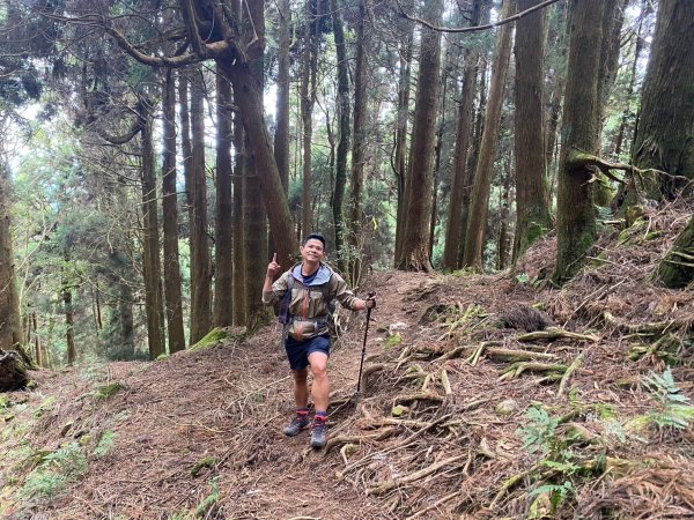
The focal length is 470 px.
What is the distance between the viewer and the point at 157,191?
14.1 metres

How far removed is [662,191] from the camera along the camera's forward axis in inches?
200

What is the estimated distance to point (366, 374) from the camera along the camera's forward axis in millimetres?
4449

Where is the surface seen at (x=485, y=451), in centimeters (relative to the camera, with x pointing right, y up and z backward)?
(78, -108, -265)

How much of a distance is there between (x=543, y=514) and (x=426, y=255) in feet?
29.5

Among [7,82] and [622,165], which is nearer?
[622,165]

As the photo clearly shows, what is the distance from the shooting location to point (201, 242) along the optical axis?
38.1 ft

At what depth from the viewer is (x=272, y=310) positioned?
8422 millimetres

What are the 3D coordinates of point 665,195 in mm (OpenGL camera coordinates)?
(3455, 696, -5070)

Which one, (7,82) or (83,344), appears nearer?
(7,82)

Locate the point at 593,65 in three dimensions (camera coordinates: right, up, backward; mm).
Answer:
(2527, 1994, -4785)

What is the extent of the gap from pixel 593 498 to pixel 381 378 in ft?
8.45

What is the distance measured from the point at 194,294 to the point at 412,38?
833 centimetres

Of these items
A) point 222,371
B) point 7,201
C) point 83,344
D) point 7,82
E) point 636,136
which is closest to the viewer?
point 636,136

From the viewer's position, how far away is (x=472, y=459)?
2.67 metres

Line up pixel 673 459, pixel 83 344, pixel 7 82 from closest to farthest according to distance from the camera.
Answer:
pixel 673 459
pixel 7 82
pixel 83 344

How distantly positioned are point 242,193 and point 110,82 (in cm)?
350

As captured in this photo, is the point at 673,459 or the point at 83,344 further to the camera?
the point at 83,344

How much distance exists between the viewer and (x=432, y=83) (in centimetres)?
1015

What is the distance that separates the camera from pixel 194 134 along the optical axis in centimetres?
1156

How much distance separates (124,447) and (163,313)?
40.5 ft

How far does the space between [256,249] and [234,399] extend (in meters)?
3.43

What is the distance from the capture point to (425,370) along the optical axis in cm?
409
